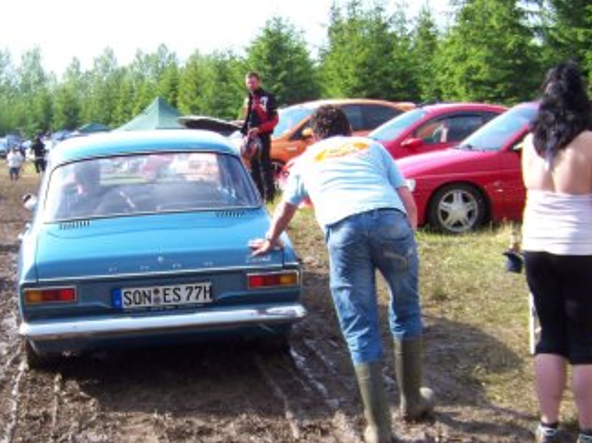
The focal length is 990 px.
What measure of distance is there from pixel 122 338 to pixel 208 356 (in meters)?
1.06

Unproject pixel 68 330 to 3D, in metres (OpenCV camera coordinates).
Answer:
(-1.39, 0.66, 5.92)

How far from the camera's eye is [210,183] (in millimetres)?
7091

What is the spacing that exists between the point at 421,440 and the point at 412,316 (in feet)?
2.28

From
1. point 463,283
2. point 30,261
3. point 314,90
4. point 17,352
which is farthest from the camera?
point 314,90

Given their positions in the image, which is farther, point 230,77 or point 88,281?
point 230,77

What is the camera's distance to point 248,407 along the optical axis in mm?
5765

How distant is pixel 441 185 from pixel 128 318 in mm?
6458

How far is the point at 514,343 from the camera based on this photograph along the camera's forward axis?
23.2ft

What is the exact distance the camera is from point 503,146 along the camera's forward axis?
1196 centimetres

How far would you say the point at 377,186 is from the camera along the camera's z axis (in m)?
5.48

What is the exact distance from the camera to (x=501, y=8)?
101 feet

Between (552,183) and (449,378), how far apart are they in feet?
5.54

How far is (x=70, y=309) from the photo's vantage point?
5.98 metres

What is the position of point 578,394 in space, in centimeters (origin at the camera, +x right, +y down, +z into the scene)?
(139, 86, 498)

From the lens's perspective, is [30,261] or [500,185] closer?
[30,261]

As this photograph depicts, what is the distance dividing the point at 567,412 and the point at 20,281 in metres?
3.31

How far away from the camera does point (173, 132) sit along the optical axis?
7.84 metres

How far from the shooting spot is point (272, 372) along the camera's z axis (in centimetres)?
647

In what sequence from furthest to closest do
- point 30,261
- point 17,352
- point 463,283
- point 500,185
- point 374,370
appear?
point 500,185 > point 463,283 > point 17,352 > point 30,261 > point 374,370

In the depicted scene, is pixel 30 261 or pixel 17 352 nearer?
pixel 30 261

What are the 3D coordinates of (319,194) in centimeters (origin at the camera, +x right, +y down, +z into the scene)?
(13, -15, 557)

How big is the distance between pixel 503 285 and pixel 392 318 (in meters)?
3.55
